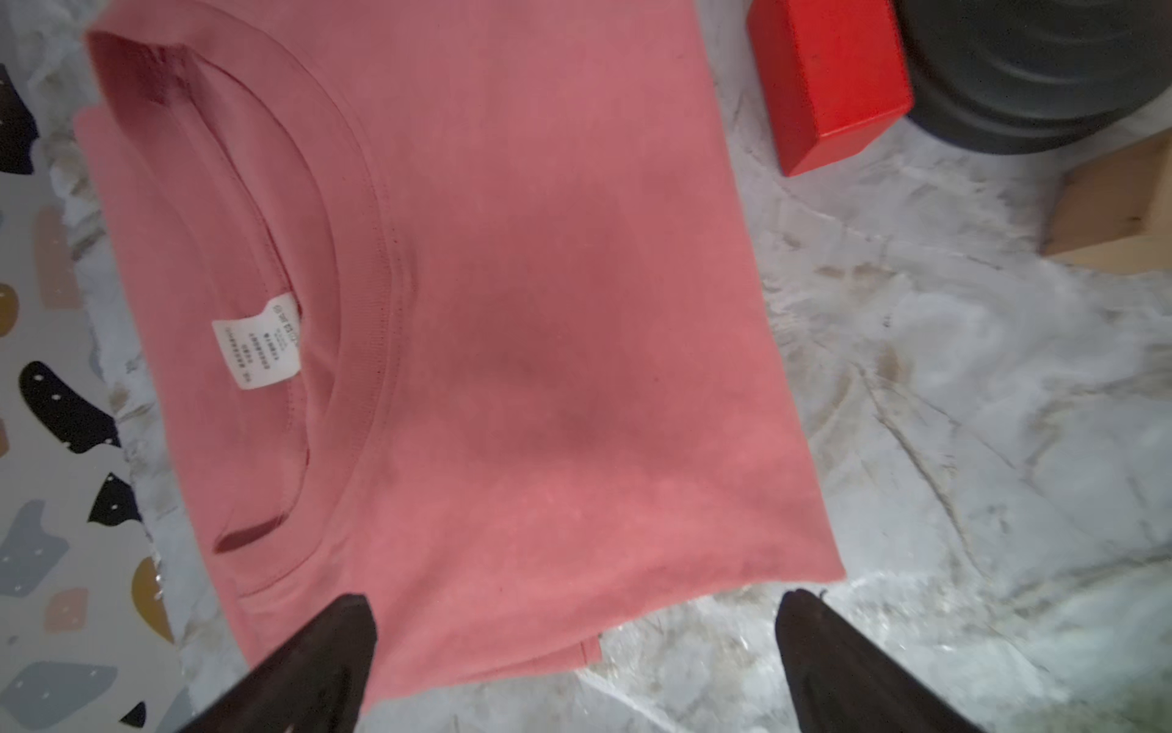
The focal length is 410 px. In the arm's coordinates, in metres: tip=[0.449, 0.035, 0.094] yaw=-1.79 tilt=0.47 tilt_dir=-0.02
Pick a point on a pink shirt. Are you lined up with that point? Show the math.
Pink shirt: at (539, 317)
Spot straight below the gripper: (595, 523)
Offset right in the image ~ -0.020 m
Offset up in the image ~ 0.069 m
Image right, in the arm's axes = (cos(yaw), sin(yaw)) = (cos(-1.79), sin(-1.79)) = (-0.217, -0.976)
Image up, in the arm's axes = (-sin(yaw), cos(yaw)) = (0.976, -0.217)
Move = offset right * image right + offset up * image up = -0.020 * (-0.217, -0.976) + 0.069 * (0.976, -0.217) = (0.072, 0.005) m
Goal = tip + move = (0.449, 0.035) + (0.072, 0.005) = (0.521, 0.040) m
Distance to move = sqrt(0.072**2 + 0.005**2) = 0.072 m
Lined up (within 0.02 m)? 0.072 >= 0.02, so no
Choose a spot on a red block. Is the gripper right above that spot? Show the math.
Red block: at (826, 82)
Spot straight below the gripper: (595, 523)
Offset right in the image ~ 0.072 m
Offset up in the image ~ 0.135 m
Image right, in the arm's axes = (cos(yaw), sin(yaw)) = (cos(-1.79), sin(-1.79)) = (-0.217, -0.976)
Image up, in the arm's axes = (-sin(yaw), cos(yaw)) = (0.976, -0.217)
Move = offset right * image right + offset up * image up = 0.072 * (-0.217, -0.976) + 0.135 * (0.976, -0.217) = (0.116, -0.100) m
Goal = tip + move = (0.449, 0.035) + (0.116, -0.100) = (0.565, -0.065) m
Distance to move = sqrt(0.116**2 + (-0.100)**2) = 0.153 m
Lined up (within 0.02 m)? 0.153 >= 0.02, so no
